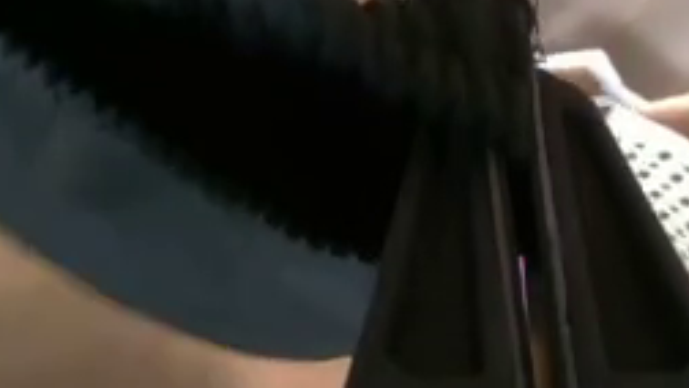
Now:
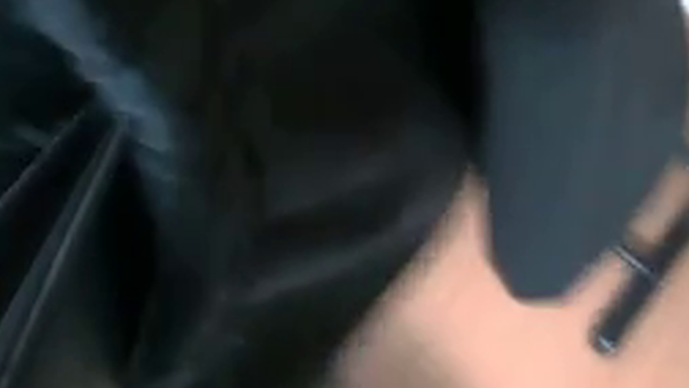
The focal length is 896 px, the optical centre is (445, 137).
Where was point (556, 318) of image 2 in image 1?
hidden
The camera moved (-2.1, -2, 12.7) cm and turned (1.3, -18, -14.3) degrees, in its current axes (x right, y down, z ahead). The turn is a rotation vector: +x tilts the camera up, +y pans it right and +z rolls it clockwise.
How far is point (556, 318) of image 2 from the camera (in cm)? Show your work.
Same point in image 1: hidden, so can't triangulate
Depth: about 116.4 cm
